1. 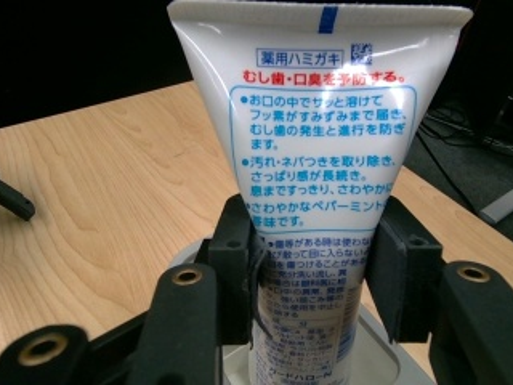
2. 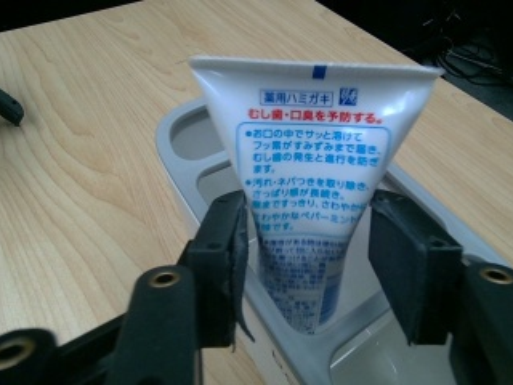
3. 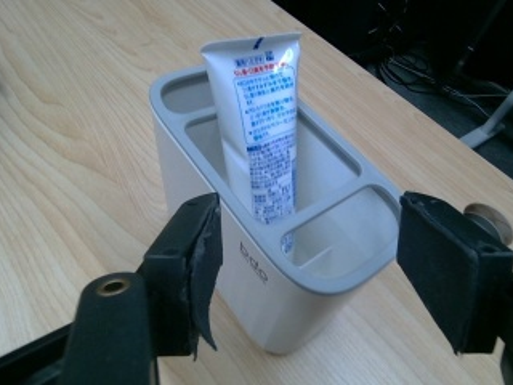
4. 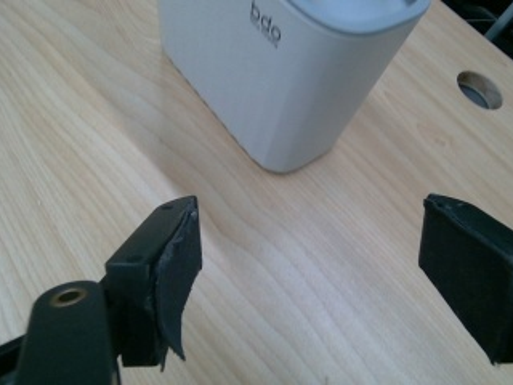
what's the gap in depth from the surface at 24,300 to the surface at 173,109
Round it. 7 cm.
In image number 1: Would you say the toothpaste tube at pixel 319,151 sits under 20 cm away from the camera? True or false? True.
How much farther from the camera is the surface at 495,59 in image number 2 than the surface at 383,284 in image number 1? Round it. 154 cm.
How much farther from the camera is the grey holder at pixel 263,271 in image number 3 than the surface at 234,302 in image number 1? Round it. 7 cm.
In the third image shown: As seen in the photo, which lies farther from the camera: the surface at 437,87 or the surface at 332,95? The surface at 437,87.
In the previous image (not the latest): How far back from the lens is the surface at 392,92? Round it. 43 cm.
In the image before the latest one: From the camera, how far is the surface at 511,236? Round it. 31 cm.
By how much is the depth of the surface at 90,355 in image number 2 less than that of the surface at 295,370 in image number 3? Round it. 15 cm.
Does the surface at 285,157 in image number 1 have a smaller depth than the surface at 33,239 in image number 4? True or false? True.
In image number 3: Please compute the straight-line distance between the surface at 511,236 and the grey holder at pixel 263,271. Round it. 29 cm.
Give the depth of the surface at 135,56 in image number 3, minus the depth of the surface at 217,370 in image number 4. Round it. 23 cm.
